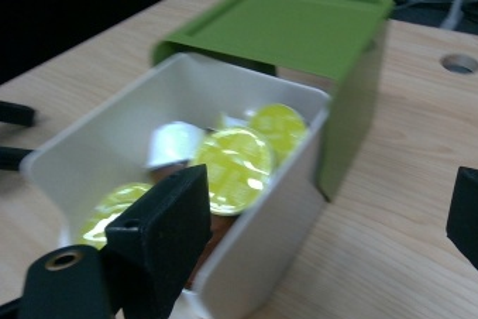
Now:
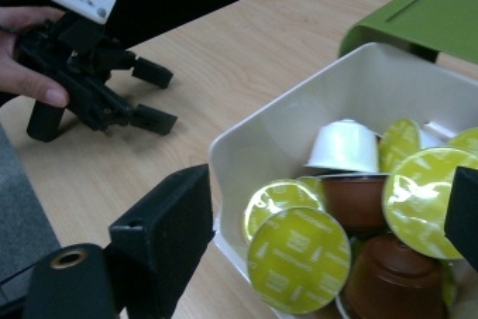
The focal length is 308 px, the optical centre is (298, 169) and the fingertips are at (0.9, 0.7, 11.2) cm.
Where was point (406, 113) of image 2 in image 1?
[232, 107]
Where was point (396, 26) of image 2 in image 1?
[198, 38]
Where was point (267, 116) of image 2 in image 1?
[103, 128]
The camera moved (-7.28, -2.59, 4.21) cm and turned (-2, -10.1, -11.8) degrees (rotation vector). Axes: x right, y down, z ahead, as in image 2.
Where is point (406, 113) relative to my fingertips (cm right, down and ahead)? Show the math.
Match in image 1: (232, 107)
Lens distortion: small
Without the rotation = (232, 107) rotated by (2, 10.1, 11.8) degrees = (302, 90)
Disparity in x = 302 - 406 = -104 px
Pixels from centre = 302 - 298 = 4 px
Depth = (focal length · move right - pixels from centre · move ahead) / disparity = (308 · (-7.28) - 4 · 4.21) / (-104) = (-2242.24 - 16.84) / (-104) = -2259.08 / (-104) = 21.7 cm
Right of the camera = (x - centre x) · depth / focal length = (406 - 298) · 21.7 / 308 = 7.6 cm
Down from the camera = (y - centre y) · depth / focal length = (113 - 169) · 21.7 / 308 = -3.9 cm
From the fingertips = (right, down, depth) - fingertips = (7.6, -3.9, 21.7) - (0.9, 0.7, 11.2) = (6.7, -4.6, 10.5) cm
Would the fingertips close on that exact spot? no
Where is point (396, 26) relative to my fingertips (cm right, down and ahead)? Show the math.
Match in image 1: (198, 38)
Lens distortion: small
Without the rotation = (198, 38) rotated by (2, 10.1, 11.8) degrees = (283, 18)
Disparity in x = 283 - 396 = -113 px
Pixels from centre = 283 - 298 = -15 px
Depth = (focal length · move right - pixels from centre · move ahead) / disparity = (308 · (-7.28) - (-15) · 4.21) / (-113) = (-2242.24 - (-63.15)) / (-113) = -2179.09 / (-113) = 19.3 cm
Right of the camera = (x - centre x) · depth / focal length = (396 - 298) · 19.3 / 308 = 6.1 cm
Down from the camera = (y - centre y) · depth / focal length = (26 - 169) · 19.3 / 308 = -9.0 cm
From the fingertips = (right, down, depth) - fingertips = (6.1, -9.0, 19.3) - (0.9, 0.7, 11.2) = (5.2, -9.7, 8.1) cm
Would the fingertips close on that exact spot? no
